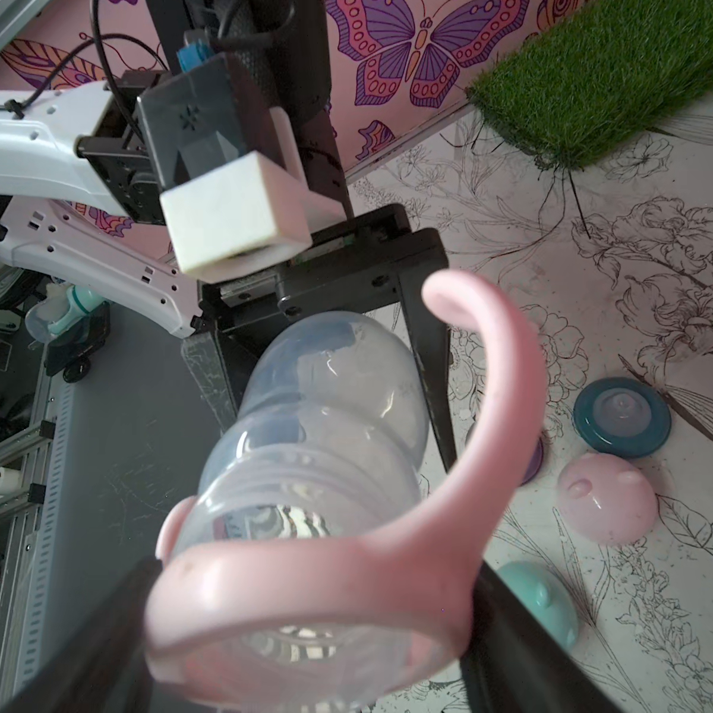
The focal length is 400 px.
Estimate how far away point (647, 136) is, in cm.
44.8
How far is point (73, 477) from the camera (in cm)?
68.1
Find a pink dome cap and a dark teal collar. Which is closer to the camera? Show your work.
Pink dome cap: at (608, 498), depth ≈ 30.6 cm
Dark teal collar: at (622, 415), depth ≈ 33.8 cm
Depths: 30.6 < 33.8
Closer to the camera: pink dome cap
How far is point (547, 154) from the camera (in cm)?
49.5
